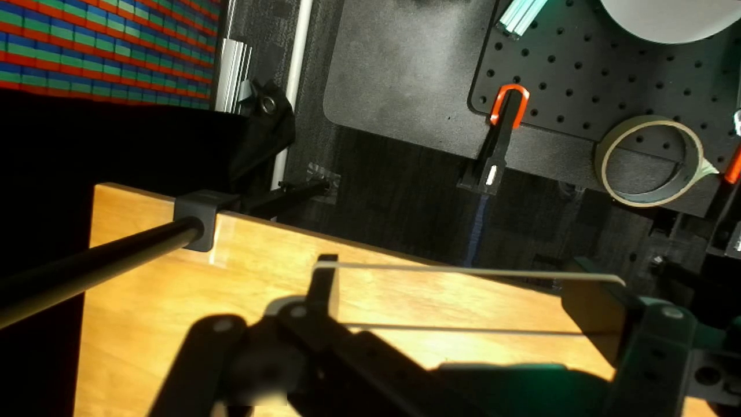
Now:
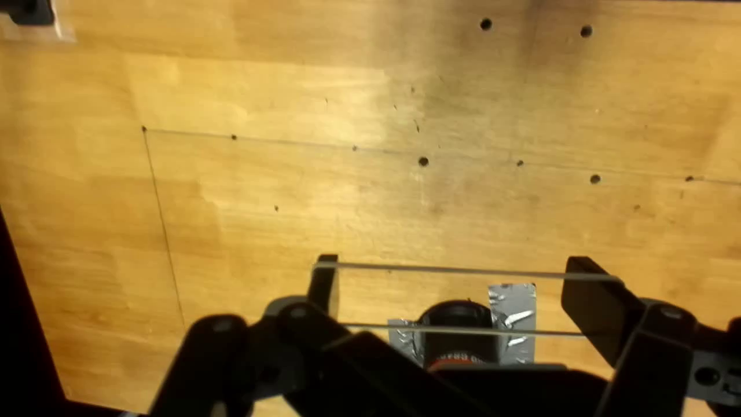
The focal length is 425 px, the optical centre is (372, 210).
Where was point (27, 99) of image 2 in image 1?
[153, 303]
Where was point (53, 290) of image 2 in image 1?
out of view
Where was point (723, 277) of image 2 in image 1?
out of view
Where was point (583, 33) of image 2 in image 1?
hidden
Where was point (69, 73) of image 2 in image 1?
[206, 290]
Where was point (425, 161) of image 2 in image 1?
out of view
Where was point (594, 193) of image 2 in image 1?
out of view
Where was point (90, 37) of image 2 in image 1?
[241, 268]
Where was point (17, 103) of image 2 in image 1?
[141, 304]
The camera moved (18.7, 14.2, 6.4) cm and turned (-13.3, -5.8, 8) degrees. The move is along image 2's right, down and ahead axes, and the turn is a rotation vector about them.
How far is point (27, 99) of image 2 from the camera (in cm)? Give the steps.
In image 1: (153, 303)
Lens distortion: small
Without the rotation = (153, 303) rotated by (13.3, 5.8, -8) degrees = (218, 226)
Parallax in x = 218 - 27 = 191 px
Pixels from centre = 218 - 372 = -154 px
Depth = (focal length × move right - pixels from centre × move ahead) / parallax = (425 × 18.7 - (-154) × 6.4) / 191 = (7947.5 - (-985.6)) / 191 = 8933.1 / 191 = 46.8 cm
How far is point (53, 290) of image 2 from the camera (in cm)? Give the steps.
In image 1: out of view, so can't triangulate
Depth by eye ≈ 58.7 cm
